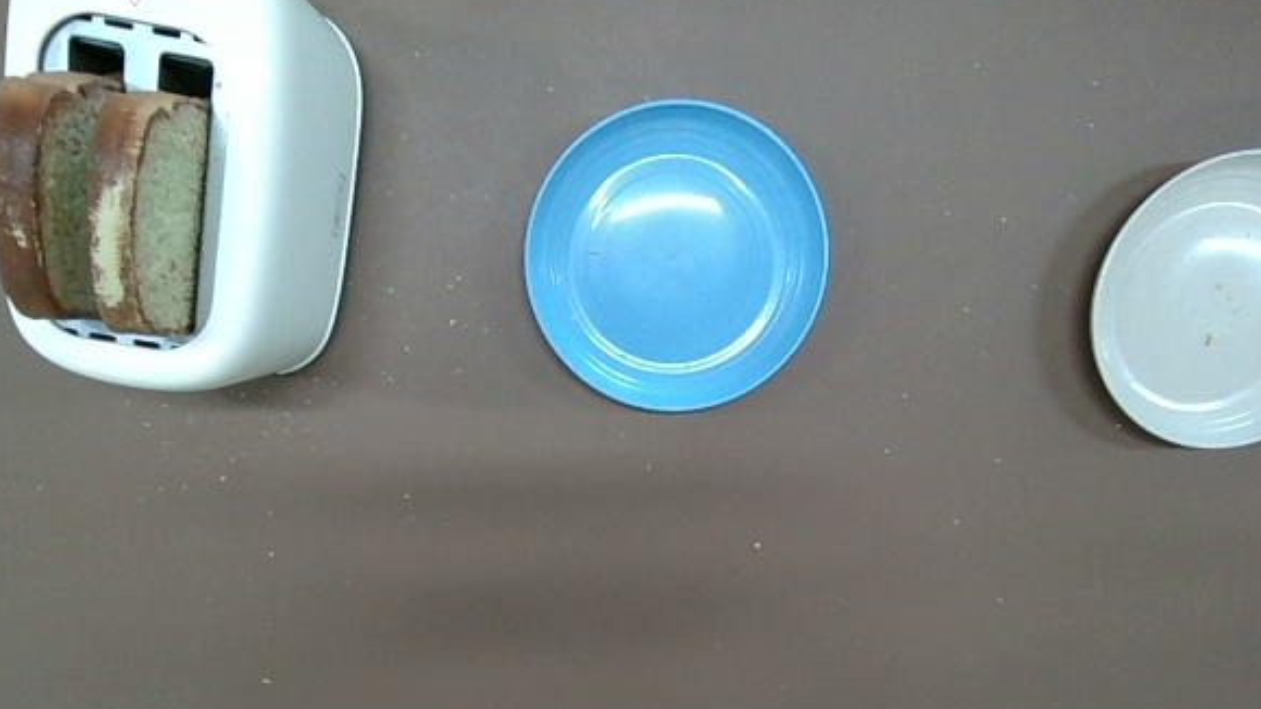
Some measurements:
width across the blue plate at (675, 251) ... 19.7 centimetres
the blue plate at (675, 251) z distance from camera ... 56.5 centimetres
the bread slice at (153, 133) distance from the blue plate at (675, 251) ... 32.6 centimetres
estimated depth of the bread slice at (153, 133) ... 34.4 centimetres
